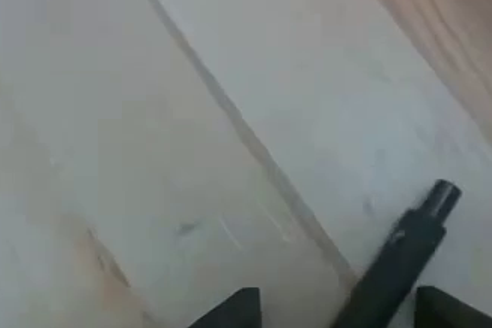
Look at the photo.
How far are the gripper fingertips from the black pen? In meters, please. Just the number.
0.008
